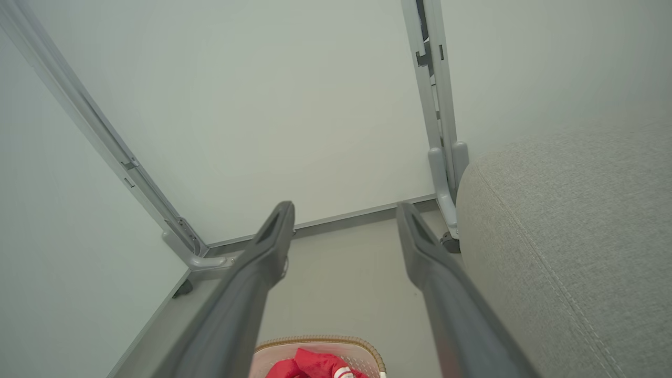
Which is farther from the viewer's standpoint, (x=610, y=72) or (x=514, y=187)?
(x=610, y=72)

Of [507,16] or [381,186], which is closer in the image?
[507,16]

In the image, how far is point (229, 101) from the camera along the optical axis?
2.468 ft

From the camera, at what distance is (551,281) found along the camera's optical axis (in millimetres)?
246

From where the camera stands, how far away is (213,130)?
31.78 inches

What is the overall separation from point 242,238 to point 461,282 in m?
1.054

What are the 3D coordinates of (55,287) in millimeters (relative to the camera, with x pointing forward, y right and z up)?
(595, -686, -243)

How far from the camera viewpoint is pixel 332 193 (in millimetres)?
878

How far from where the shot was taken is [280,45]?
26.12 inches

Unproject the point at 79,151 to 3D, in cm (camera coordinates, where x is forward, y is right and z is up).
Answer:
(69.9, -72.3, 10.4)

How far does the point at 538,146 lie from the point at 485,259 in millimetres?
195

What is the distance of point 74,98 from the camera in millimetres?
724

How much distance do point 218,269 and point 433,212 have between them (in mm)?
795

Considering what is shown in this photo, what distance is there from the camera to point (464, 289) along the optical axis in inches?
2.77

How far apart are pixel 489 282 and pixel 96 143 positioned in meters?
1.040

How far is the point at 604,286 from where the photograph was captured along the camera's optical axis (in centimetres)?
20.9

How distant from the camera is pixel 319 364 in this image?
1.483 ft

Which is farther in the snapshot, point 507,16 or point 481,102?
point 481,102

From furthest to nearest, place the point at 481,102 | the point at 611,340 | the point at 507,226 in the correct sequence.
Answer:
the point at 481,102
the point at 507,226
the point at 611,340

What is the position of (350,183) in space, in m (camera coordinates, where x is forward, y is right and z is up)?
(0.848, 0.052, 0.015)

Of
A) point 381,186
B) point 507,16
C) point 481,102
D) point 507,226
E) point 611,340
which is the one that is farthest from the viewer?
point 381,186

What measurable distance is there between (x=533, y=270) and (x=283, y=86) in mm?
680

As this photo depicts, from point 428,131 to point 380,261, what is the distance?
0.407 m
